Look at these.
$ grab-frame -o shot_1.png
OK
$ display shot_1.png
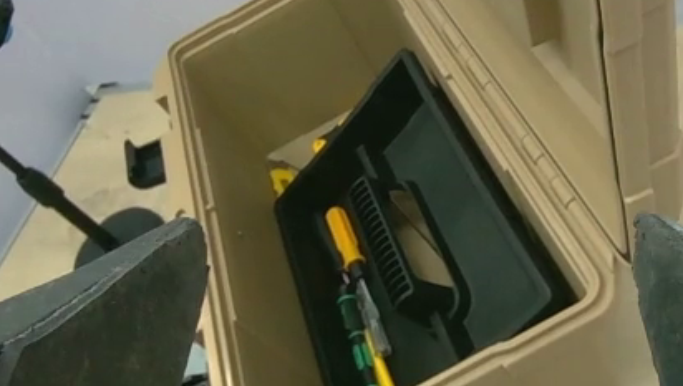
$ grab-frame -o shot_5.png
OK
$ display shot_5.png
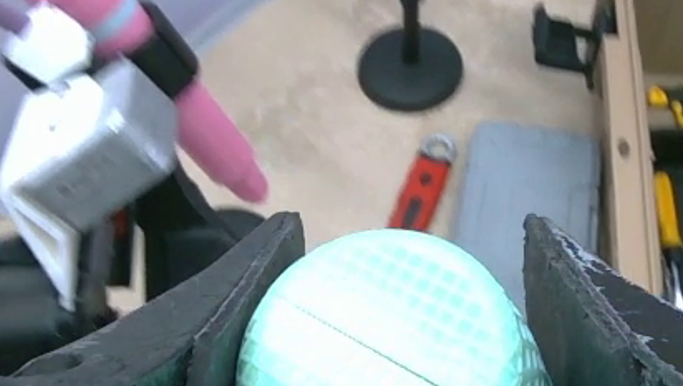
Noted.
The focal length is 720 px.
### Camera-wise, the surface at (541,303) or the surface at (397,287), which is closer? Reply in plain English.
The surface at (397,287) is closer.

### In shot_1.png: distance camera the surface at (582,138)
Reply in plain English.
It's 15.6 inches away.

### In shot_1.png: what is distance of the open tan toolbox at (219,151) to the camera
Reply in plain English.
Depth: 25.4 inches.

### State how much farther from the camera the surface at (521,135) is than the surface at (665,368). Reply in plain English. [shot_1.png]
Something like 12.3 inches.

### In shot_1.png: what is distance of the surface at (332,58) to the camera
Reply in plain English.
About 28.9 inches from the camera.

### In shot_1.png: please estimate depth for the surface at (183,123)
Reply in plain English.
The depth is 24.1 inches.

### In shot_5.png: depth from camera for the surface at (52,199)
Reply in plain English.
That's 9.0 inches.

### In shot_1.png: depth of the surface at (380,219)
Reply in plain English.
22.0 inches.

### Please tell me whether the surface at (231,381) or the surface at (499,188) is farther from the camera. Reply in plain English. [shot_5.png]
The surface at (499,188) is further away.

